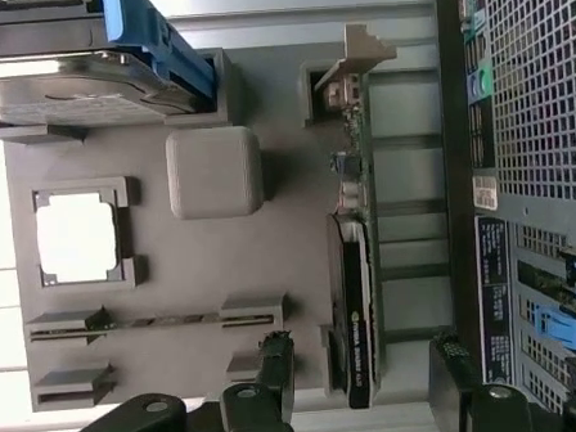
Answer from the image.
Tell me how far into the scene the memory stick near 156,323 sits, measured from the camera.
298 mm
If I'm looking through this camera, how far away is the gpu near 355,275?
230 mm
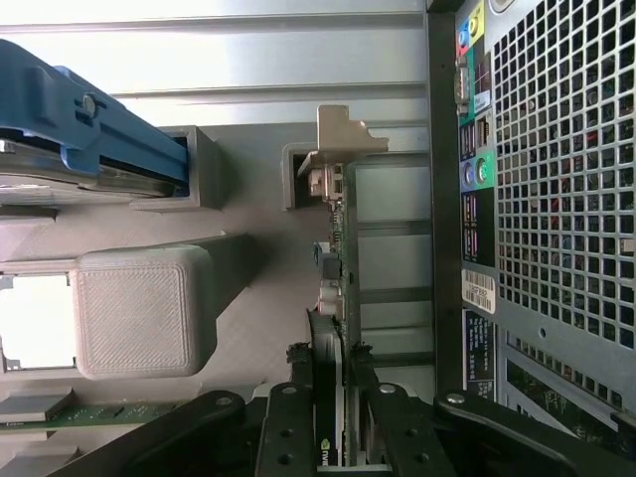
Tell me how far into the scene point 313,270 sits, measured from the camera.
227 mm
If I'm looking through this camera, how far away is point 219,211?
223 mm
